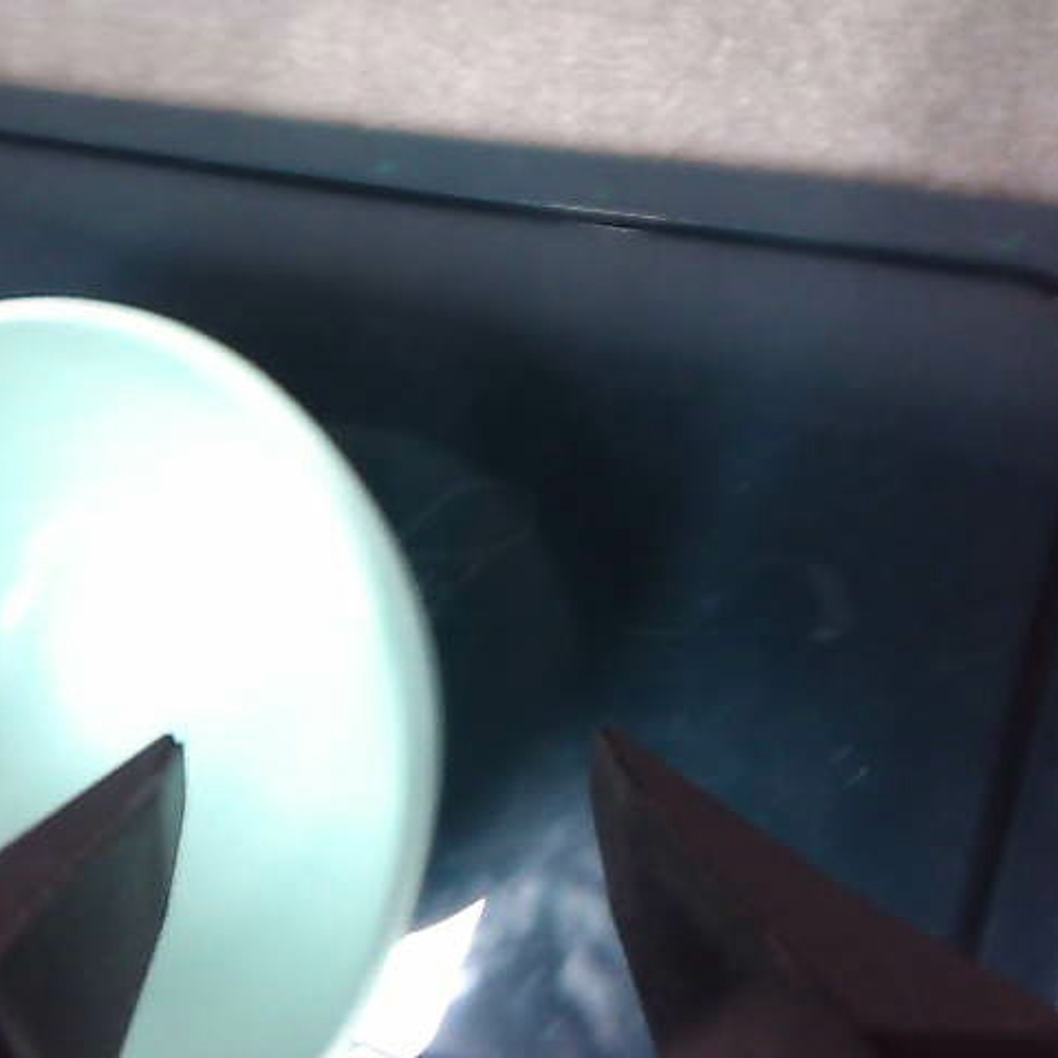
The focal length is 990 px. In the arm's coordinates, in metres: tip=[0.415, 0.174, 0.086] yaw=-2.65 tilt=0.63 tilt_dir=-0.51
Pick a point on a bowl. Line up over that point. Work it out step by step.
Bowl: pixel (45, 538)
Spot straight below the gripper: (391, 764)
Error right in the image ≈ -0.080 m
Error up in the image ≈ 0.035 m
Image right, in the arm's axes = (cos(yaw), sin(yaw)) = (cos(-2.65), sin(-2.65)) = (-0.882, -0.472)
Image up, in the arm's axes = (-sin(yaw), cos(yaw)) = (0.472, -0.882)
Move = error right * image right + error up * image up = -0.080 * (-0.882, -0.472) + 0.035 * (0.472, -0.882) = (0.087, 0.007) m
Target = tip + move = (0.415, 0.174) + (0.087, 0.007) = (0.502, 0.181) m
Distance to move = sqrt(0.087^2 + 0.007^2) = 0.087 m
Lined up already (within 0.02 m)? 0.087 >= 0.02, so no
